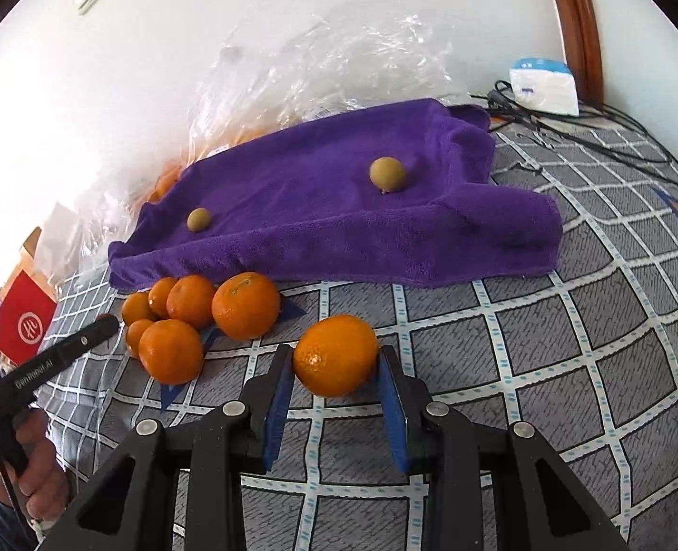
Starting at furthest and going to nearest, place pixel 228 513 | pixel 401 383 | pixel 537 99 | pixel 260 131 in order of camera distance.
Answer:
pixel 260 131, pixel 537 99, pixel 401 383, pixel 228 513

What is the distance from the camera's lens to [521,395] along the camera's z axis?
0.10 meters

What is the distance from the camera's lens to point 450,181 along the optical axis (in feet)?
0.51

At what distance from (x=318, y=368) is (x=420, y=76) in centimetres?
38.9

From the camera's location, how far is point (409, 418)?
0.233 feet

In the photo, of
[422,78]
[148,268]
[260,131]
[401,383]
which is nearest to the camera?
[401,383]

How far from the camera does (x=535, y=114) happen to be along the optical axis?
25.3 cm

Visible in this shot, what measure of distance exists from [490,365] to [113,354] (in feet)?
0.92

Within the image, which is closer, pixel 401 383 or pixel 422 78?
pixel 401 383

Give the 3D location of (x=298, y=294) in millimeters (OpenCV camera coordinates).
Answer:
(-25, 11, 178)

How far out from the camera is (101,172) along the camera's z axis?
493 millimetres

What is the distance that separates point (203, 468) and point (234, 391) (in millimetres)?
101

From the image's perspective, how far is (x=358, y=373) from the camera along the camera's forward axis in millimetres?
103

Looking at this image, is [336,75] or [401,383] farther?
[336,75]

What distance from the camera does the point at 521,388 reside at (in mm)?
97

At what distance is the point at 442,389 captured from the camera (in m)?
0.11

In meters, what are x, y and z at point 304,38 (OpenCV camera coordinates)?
(-0.050, -0.354, 0.330)

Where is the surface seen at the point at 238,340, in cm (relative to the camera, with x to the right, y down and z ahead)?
(-6.2, 4.0, 16.9)

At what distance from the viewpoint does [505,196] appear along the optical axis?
0.395 feet

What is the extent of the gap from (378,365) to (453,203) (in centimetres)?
8.3

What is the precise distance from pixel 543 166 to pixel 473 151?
0.07 metres

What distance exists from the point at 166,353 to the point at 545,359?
19.0 cm
